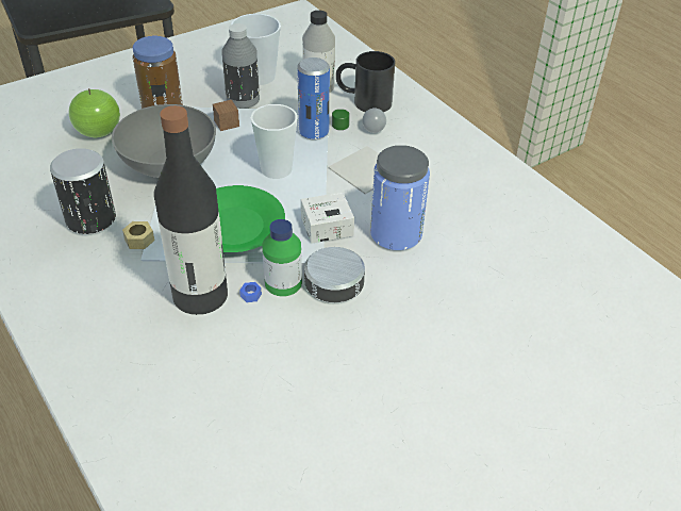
Q: If I'm looking through this camera, how far away is the can @ (313, 98)? Answer in a sentence.
A: It's 133 cm away.
Q: How far is the mug @ (370, 82) away from the can @ (313, 98)? Tell me briefly.
A: Estimated: 14 cm.
Q: Which one is closer up, pixel (275, 132) or pixel (246, 406)? Answer in a sentence.
A: It looks like pixel (246, 406) is nearer.
Q: Checking: how far is the mug @ (370, 82) from my camera right now? Answer in a sentence.
A: It's roughly 142 cm from the lens.
